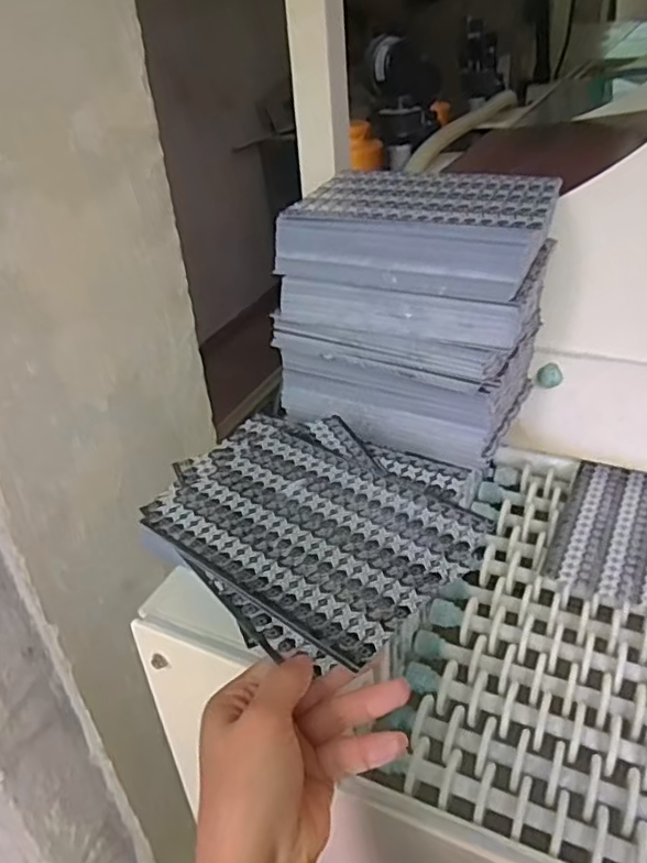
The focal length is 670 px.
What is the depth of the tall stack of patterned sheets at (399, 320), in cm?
59.3
